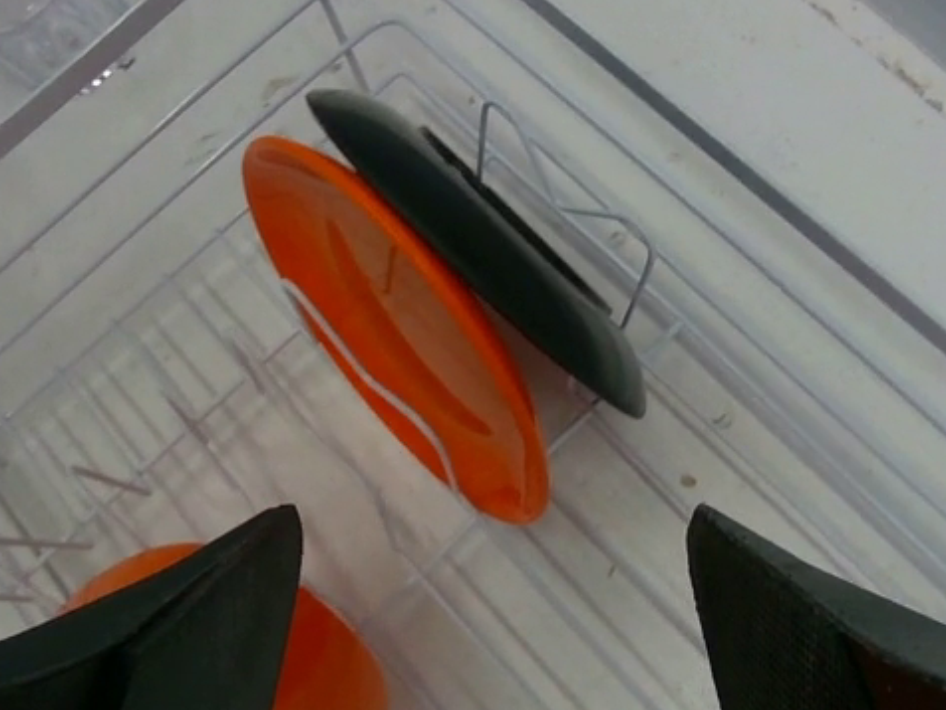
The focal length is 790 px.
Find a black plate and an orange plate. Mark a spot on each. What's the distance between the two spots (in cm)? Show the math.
Black plate: at (464, 219), depth: about 20.1 cm
Orange plate: at (348, 267), depth: about 25.4 cm
Difference in the image plane: about 4.0 cm
Depth difference = 25.4 - 20.1 = 5.3 cm
Total distance = sqrt(difference in the image plane^2 + depth difference^2) = sqrt(4.0^2 + 5.3^2) = 6.6 cm
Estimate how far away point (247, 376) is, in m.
0.35
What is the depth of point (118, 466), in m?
0.34
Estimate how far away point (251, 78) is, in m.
0.38
